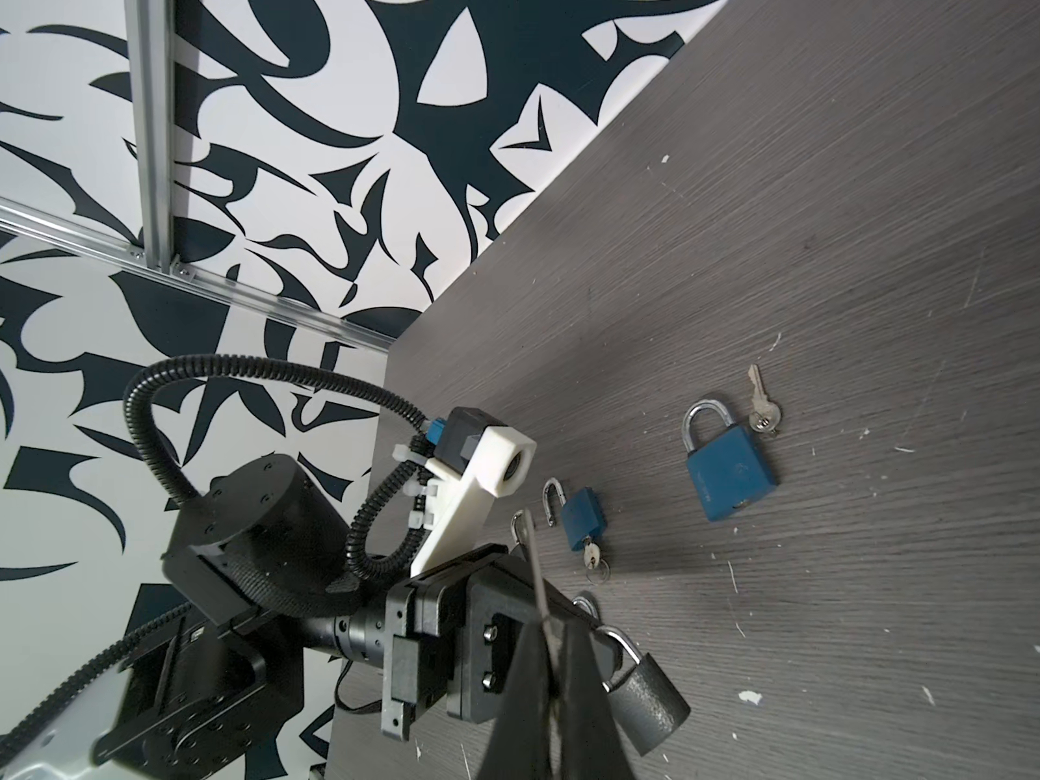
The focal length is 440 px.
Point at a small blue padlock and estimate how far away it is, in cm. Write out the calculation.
Location: (730, 475)
Edge pixels: (689, 472), (751, 437)
Size in the image = √((751 - 689)² + (472 - 437)²) = 71 px
True size ≈ 4.3 cm
Distance = focal length × true size / size in the image = 440 × 4.3 / 71 = 26.6 cm
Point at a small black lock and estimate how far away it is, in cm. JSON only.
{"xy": [648, 702], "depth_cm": 19.8}
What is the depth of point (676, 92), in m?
0.407
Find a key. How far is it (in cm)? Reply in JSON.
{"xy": [765, 418], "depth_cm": 26.6}
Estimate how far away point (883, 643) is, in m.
0.200
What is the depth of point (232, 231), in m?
0.709
